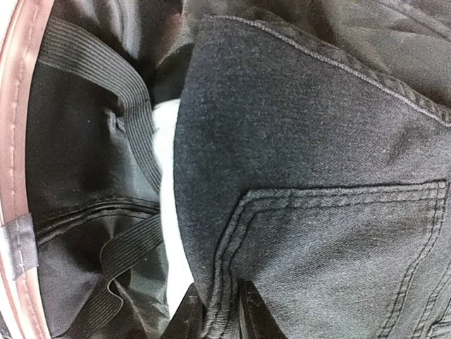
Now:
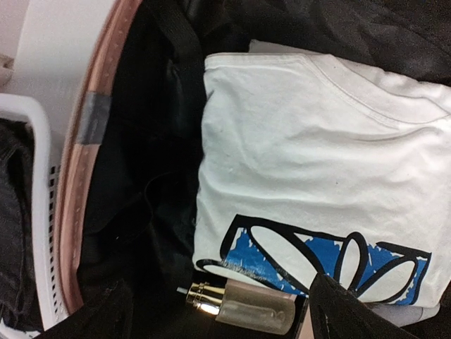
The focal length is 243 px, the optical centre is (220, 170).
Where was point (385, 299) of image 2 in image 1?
out of view
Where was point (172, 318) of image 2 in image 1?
out of view
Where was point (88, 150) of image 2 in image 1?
[24, 278]
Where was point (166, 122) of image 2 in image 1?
[122, 191]
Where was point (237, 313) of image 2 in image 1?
out of view
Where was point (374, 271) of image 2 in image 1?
out of view
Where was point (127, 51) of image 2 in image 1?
[34, 144]
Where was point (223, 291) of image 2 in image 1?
out of view
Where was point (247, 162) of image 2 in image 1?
hidden
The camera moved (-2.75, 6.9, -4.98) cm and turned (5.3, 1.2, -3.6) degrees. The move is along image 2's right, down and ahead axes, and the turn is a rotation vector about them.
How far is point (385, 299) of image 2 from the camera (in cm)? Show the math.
In image 1: out of view, so can't triangulate
Estimated depth: about 17.1 cm
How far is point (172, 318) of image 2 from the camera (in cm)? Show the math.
In image 1: out of view, so can't triangulate
Estimated depth: about 19.8 cm
